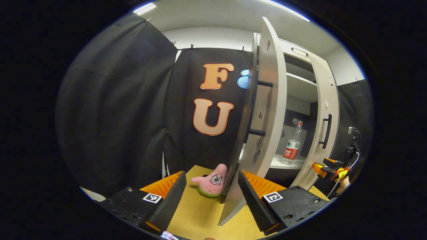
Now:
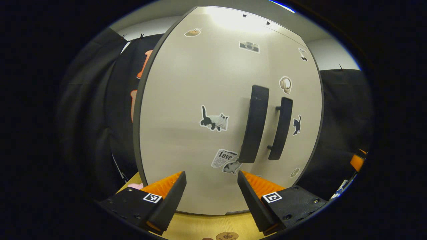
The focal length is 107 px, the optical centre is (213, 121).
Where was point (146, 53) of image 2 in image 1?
[205, 66]
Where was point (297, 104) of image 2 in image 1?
[331, 117]
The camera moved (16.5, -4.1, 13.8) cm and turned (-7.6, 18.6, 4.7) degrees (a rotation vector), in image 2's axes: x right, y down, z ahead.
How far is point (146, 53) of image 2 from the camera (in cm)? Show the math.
Match in image 1: (205, 66)
Lens distortion: too large to triangulate
Depth ≈ 58.2 cm
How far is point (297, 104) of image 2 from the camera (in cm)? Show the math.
Match in image 1: (331, 117)
Lens distortion: too large to triangulate
Depth ≈ 20.3 cm
